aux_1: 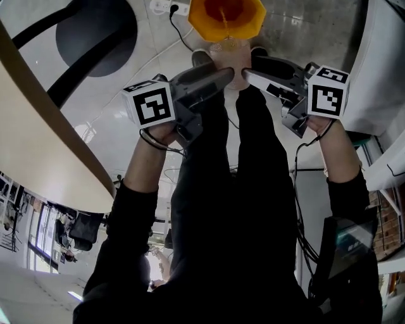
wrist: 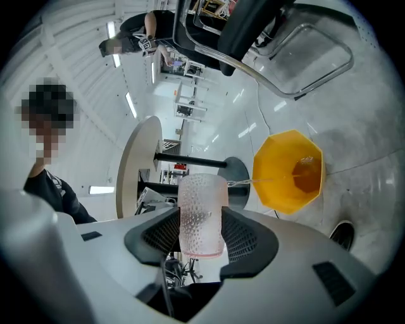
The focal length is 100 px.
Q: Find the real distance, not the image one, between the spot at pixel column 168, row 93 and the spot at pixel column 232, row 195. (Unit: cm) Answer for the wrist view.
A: 594.9 cm
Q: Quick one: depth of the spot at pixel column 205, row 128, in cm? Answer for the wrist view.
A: 208.4 cm
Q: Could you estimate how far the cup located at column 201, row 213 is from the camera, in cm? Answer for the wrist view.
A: 10.9 cm
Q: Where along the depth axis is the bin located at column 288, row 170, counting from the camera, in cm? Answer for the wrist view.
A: 33.6 cm
